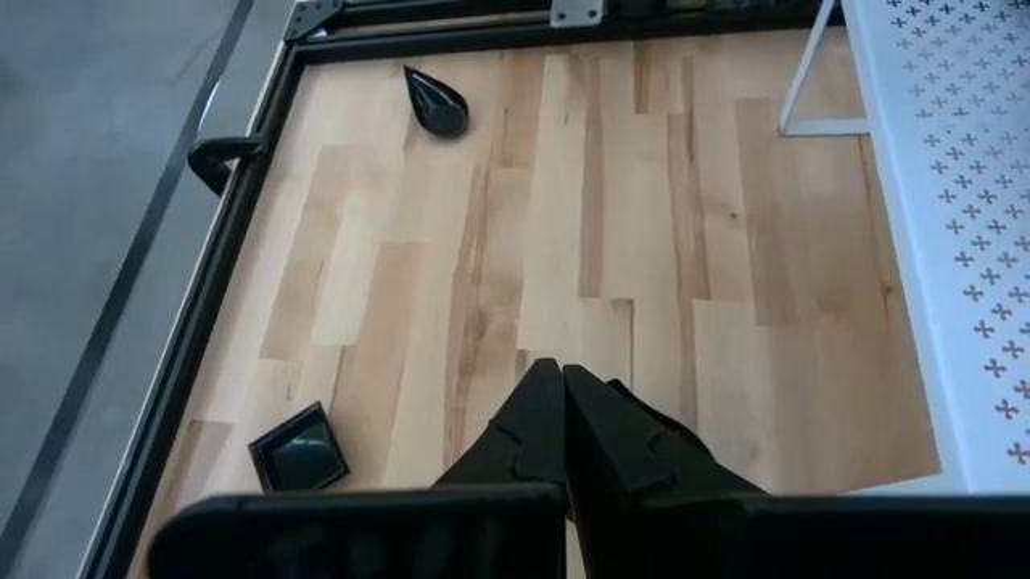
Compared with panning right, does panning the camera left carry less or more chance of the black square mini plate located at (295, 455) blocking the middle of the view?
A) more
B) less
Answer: A
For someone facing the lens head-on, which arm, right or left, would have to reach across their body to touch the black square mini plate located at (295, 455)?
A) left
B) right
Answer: A
